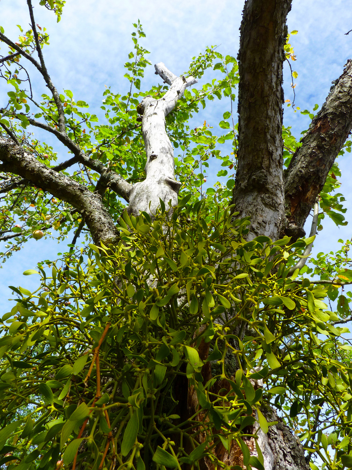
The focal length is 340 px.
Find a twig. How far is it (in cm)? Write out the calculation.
Position in the image: (310, 245)
Endpoints: (292, 273), (318, 204)
Size in pixels = sqrt((318 - 292)**2 + (273 - 204)**2) = 74 px
Physical size ~ 25.6 cm
Depth = focal length * physical size / size in pixels = 340 * 25.6 / 74 = 117.6 cm
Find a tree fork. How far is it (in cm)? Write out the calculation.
Position in the image: (158, 148)
Endpoints: (150, 213), (164, 65)
Size in pixels = sqrt((164 - 150)**2 + (213 - 65)**2) = 149 px
Physical size ~ 55.5 cm
Depth = focal length * physical size / size in pixels = 340 * 55.5 / 149 = 126.6 cm
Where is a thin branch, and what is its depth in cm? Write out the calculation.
Position in the image: (88, 161)
Endpoints: (20, 113), (129, 193)
Size in pixels = sqrt((129 - 20)**2 + (193 - 113)**2) = 135 px
Physical size ~ 58.1 cm
Depth = focal length * physical size / size in pixels = 340 * 58.1 / 135 = 146.3 cm
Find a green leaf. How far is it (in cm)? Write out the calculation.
Position in the image: (130, 434)
Endpoints: (124, 456), (136, 411)
Size in pixels = sqrt((136 - 124)**2 + (456 - 411)**2) = 47 px
Physical size ~ 5.4 cm
Depth = focal length * physical size / size in pixels = 340 * 5.4 / 47 = 39.1 cm
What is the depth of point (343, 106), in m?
1.083
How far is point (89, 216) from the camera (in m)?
1.139
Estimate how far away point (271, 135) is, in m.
0.904
